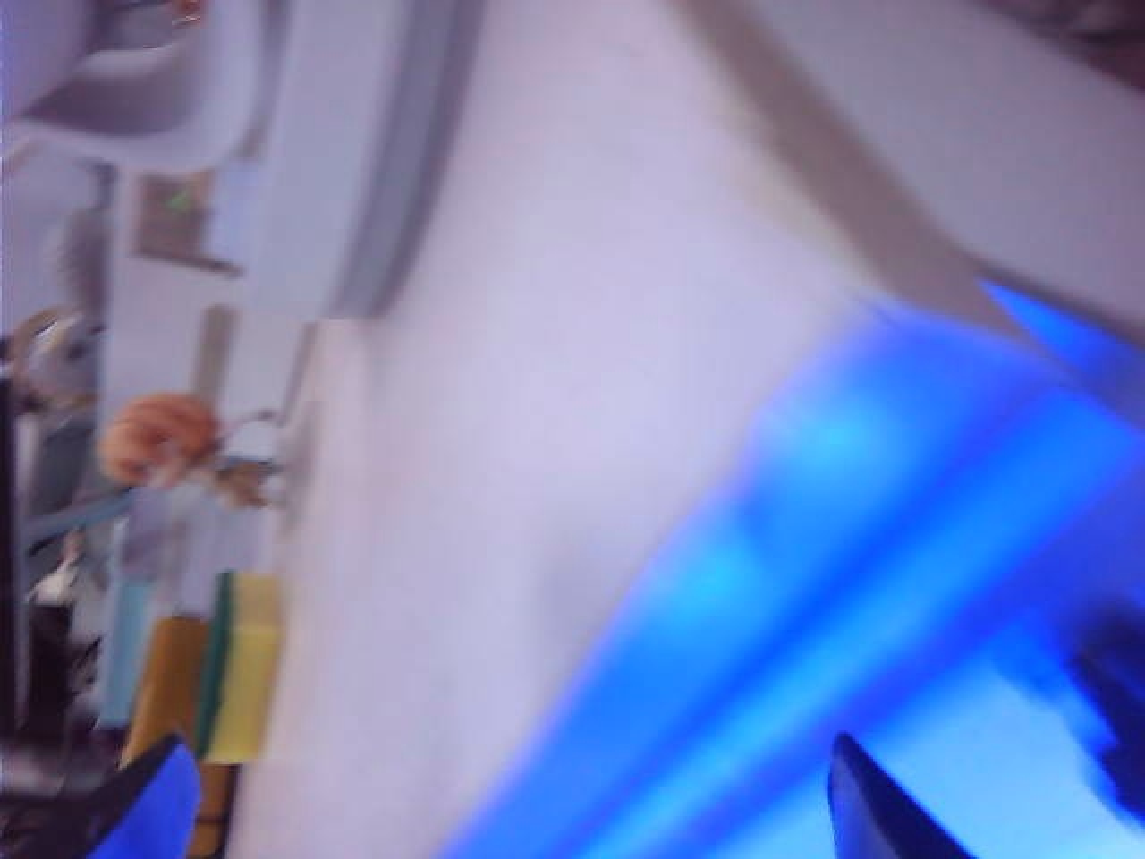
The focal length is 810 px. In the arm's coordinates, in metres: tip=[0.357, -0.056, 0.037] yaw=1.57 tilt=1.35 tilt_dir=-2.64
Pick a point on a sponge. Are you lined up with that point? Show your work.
Sponge: at (244, 688)
Going straight down, the gripper lands at: (626, 753)
Gap right in the picture ≈ -0.360 m
Gap up in the picture ≈ 0.058 m
Picture right, in the arm's axes = (cos(yaw), sin(yaw)) = (cos(1.57), sin(1.57)) = (0.001, 1.000)
Picture up, in the arm's axes = (-sin(yaw), cos(yaw)) = (-1.000, 0.001)
Move = gap right * picture right + gap up * picture up = -0.360 * (0.001, 1.000) + 0.058 * (-1.000, 0.001) = (-0.058, -0.360) m
New position = tip + move = (0.357, -0.056) + (-0.058, -0.360) = (0.299, -0.416) m
Length of the move = sqrt((-0.058)^2 + (-0.360)^2) = 0.365 m
Lined up (within 0.02 m)? 0.365 >= 0.02, so no
